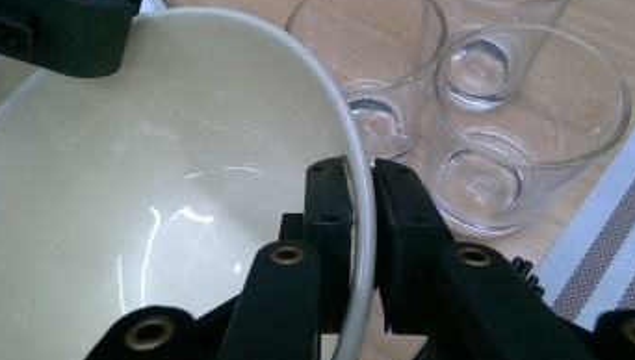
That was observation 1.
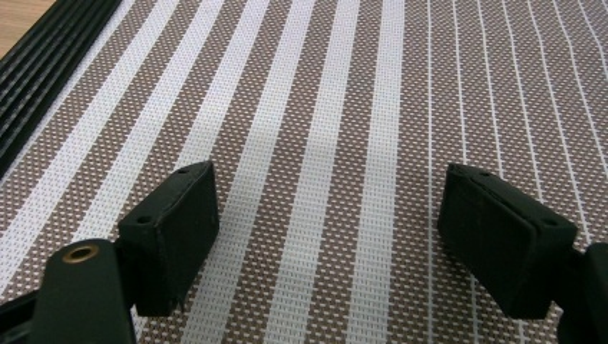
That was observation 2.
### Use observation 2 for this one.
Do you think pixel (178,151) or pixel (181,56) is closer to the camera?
pixel (178,151)

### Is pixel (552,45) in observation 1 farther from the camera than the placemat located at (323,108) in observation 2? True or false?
true

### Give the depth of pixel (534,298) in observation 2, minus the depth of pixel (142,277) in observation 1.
-0.110 m

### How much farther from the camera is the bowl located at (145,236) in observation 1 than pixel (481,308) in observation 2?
0.088 m

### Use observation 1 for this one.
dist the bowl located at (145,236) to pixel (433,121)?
0.134 m

